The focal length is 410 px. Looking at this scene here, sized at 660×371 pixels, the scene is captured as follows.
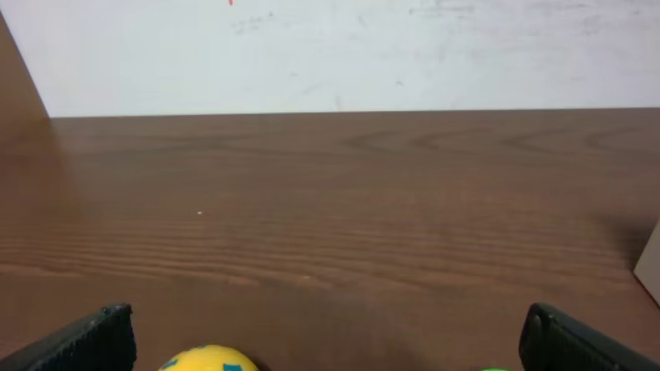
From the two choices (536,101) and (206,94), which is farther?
(206,94)

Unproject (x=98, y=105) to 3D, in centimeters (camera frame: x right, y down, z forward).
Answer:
(-37.1, -12.8, 63.6)

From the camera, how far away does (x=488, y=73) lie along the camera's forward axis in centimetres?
55.2

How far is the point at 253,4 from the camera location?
1.730ft

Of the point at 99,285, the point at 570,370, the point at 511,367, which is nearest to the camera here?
the point at 570,370

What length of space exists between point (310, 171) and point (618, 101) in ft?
1.443

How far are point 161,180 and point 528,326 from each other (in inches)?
17.98

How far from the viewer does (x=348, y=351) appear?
0.276m

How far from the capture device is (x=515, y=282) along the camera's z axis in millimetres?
319

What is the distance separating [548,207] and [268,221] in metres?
0.272

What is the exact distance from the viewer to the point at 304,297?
1.043 ft

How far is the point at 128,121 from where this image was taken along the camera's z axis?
2.064ft

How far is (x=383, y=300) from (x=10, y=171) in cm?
51.3

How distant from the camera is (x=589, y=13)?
50.1 centimetres

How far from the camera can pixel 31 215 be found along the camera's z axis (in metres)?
0.429

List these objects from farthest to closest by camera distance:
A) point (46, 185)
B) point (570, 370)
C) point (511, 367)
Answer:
point (46, 185) > point (511, 367) > point (570, 370)

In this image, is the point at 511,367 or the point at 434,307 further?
the point at 434,307

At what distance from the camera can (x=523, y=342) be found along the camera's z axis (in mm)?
97

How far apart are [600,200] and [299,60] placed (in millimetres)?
397

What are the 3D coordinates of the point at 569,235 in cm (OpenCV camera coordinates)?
(21.1, 4.4, 36.2)

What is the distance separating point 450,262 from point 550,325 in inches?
10.45

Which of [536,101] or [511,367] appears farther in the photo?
[536,101]

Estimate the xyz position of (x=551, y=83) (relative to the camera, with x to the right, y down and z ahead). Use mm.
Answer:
(301, -139, 553)
